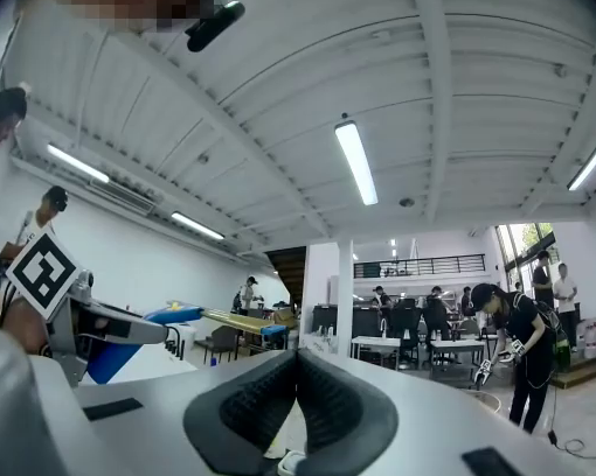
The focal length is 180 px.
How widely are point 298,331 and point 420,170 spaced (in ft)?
12.52

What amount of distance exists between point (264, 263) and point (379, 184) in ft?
13.51

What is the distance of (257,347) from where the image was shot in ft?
11.02

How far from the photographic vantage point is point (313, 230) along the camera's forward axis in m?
3.98

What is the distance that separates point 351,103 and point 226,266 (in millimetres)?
5019

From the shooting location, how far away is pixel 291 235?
4.22m

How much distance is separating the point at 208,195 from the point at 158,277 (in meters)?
2.40

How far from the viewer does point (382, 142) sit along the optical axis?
184.5cm

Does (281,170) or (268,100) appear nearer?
(268,100)

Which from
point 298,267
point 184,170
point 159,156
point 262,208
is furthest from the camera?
point 298,267

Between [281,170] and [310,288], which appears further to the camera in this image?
[310,288]

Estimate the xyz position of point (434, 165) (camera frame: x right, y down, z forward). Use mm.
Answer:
(1684, -959, 1850)

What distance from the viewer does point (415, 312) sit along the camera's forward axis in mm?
2518

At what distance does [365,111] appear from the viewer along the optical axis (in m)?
1.55

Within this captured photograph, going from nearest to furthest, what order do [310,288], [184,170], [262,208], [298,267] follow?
[184,170] < [262,208] < [310,288] < [298,267]

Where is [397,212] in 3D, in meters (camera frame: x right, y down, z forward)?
(1.833, -0.497, 3.026)

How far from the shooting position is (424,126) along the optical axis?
5.014 feet

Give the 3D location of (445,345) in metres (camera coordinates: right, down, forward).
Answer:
(2.185, 1.499, 1.823)

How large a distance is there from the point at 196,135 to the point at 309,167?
4.895 feet

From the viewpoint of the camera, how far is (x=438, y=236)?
5862mm

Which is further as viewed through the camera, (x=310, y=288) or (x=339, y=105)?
(x=310, y=288)

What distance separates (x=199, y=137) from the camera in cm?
191.1

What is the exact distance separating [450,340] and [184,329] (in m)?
5.29
